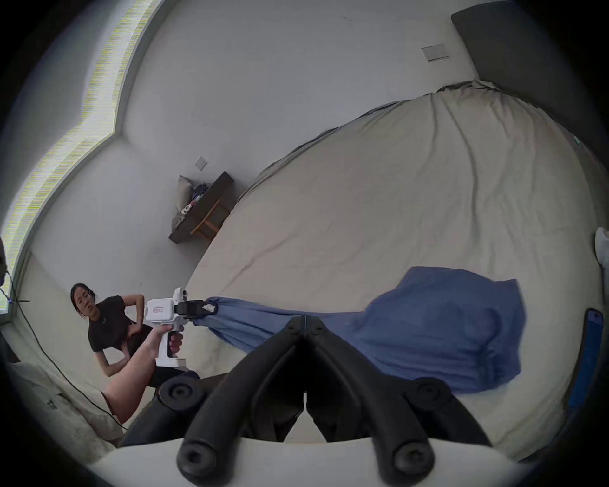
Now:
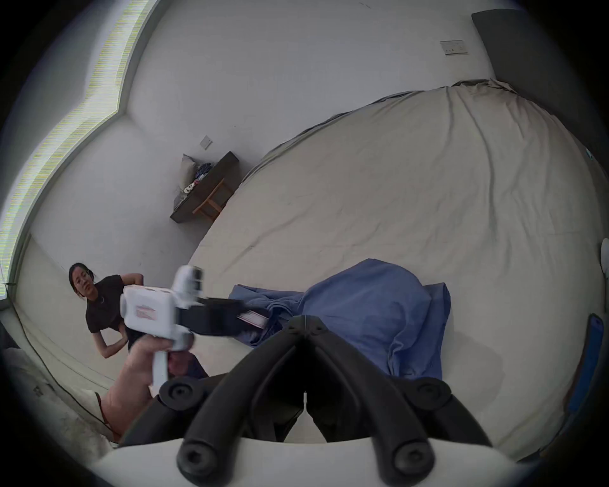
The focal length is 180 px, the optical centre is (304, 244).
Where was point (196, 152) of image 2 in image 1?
[192, 173]
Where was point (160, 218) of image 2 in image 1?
[159, 239]
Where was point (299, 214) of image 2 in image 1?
[290, 234]
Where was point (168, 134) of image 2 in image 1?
[164, 155]
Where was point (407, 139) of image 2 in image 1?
[391, 152]
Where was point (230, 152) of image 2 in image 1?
[225, 172]
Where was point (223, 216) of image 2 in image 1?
[220, 236]
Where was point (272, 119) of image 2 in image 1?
[263, 139]
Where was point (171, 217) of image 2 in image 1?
[170, 237]
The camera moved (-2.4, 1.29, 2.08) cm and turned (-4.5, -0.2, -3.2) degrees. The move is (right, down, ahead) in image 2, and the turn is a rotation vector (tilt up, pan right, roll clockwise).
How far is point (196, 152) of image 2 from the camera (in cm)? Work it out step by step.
In image 1: (192, 173)
Lens distortion: too large to triangulate
Depth by eye ≈ 161.5 cm
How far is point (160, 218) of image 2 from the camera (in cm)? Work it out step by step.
In image 1: (159, 239)
Lens distortion: too large to triangulate
Depth by eye ≈ 169.3 cm
